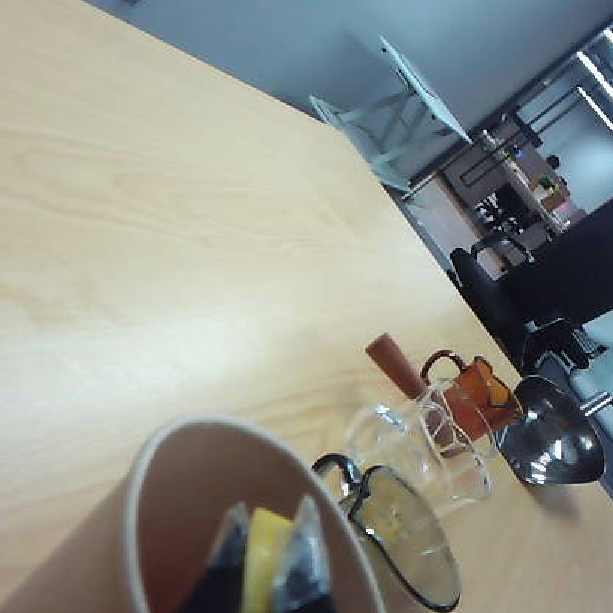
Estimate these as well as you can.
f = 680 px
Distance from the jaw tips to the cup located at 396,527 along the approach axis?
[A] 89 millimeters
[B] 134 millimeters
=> [B] 134 millimeters
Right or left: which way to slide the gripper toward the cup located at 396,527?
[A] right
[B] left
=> [A] right
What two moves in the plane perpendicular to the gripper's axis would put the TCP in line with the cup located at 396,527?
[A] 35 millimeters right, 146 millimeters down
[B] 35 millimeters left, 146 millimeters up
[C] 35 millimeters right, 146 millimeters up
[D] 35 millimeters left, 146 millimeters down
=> [A] 35 millimeters right, 146 millimeters down
